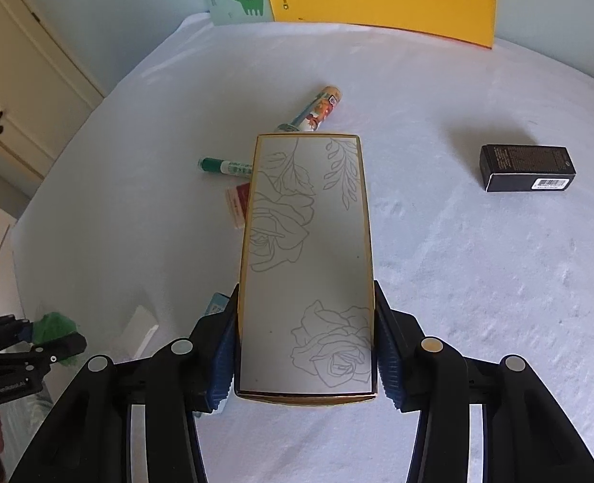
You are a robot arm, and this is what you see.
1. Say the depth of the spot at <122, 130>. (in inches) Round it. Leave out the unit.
15
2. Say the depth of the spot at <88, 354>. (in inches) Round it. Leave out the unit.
9
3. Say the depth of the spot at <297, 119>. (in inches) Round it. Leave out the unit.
9
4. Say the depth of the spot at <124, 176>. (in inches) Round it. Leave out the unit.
13
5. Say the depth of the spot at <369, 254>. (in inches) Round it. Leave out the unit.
4
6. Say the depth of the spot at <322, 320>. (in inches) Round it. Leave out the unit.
4
